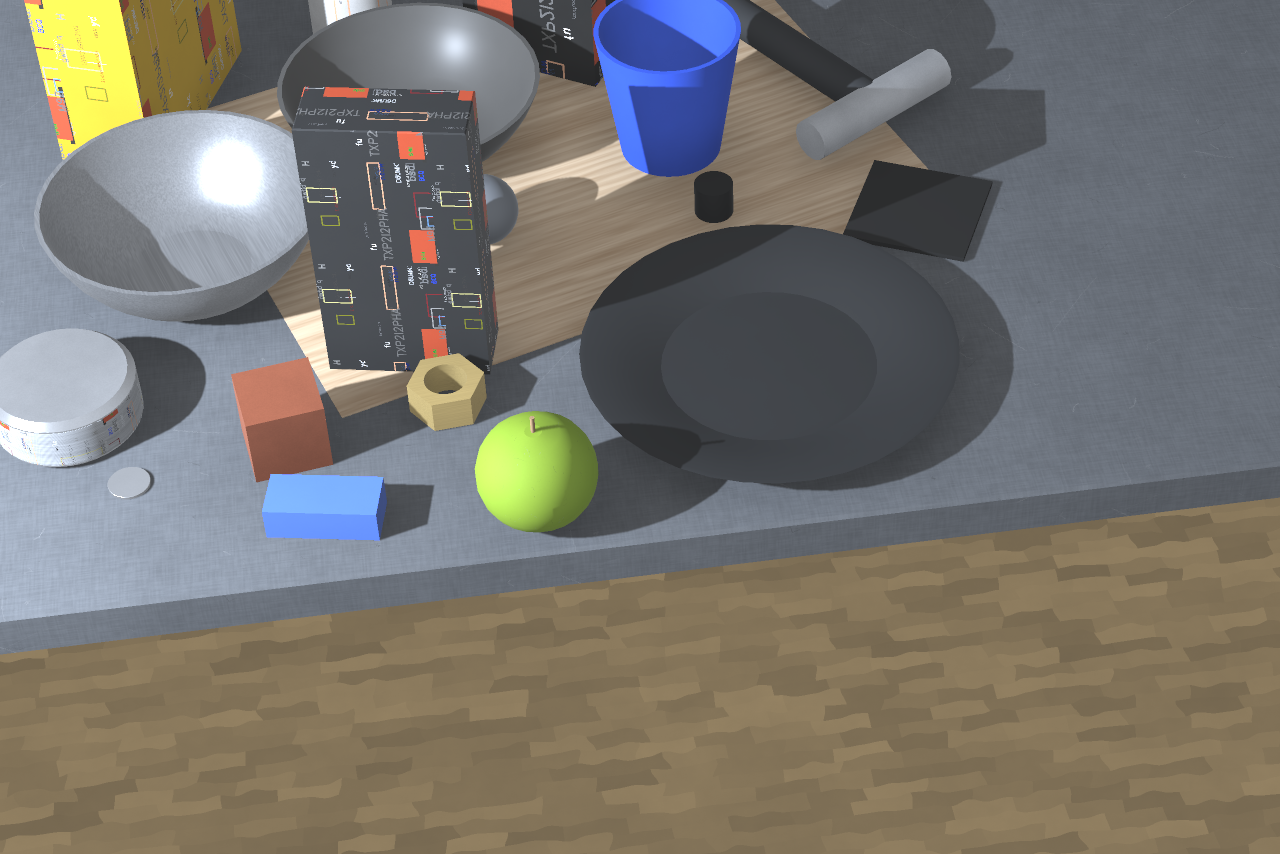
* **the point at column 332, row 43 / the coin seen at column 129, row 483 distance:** 0.36m
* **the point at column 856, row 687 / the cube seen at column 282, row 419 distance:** 1.00m
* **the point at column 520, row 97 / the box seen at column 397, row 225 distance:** 0.24m
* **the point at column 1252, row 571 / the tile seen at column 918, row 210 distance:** 0.93m
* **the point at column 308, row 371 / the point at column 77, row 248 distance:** 0.20m
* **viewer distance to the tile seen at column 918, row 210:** 1.61m
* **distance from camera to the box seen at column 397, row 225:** 1.45m
